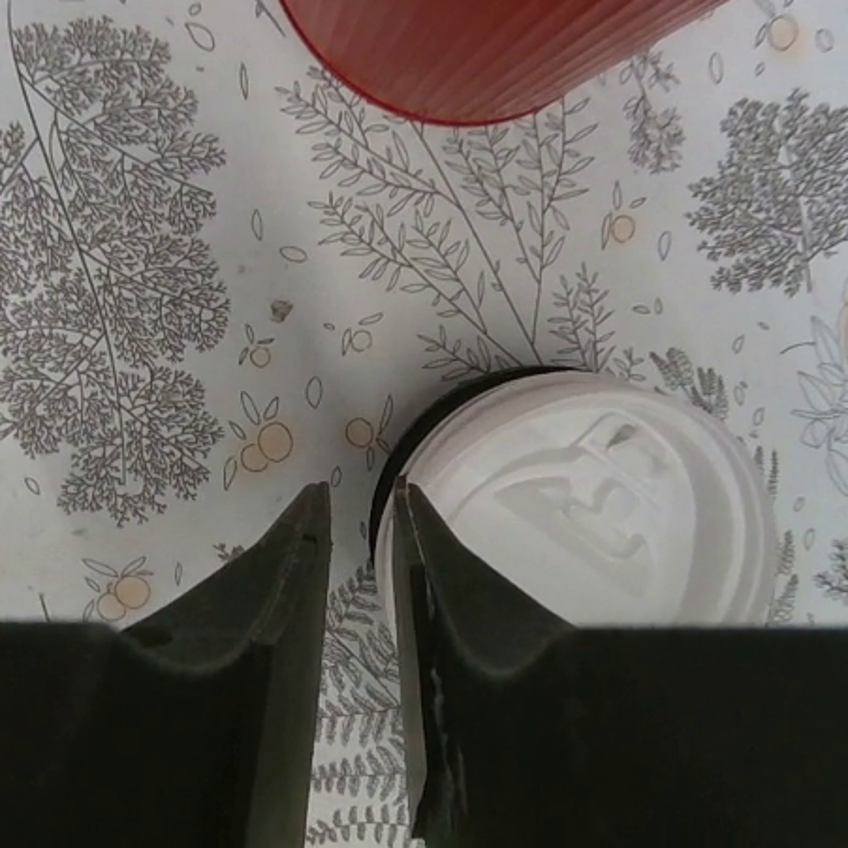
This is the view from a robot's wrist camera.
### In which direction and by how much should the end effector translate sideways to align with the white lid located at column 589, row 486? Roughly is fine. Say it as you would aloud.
Six centimetres to the right.

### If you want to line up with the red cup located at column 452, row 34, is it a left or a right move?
Right.

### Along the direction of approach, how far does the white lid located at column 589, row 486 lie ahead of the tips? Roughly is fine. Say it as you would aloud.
Two centimetres.

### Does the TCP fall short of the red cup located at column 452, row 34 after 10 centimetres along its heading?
No.

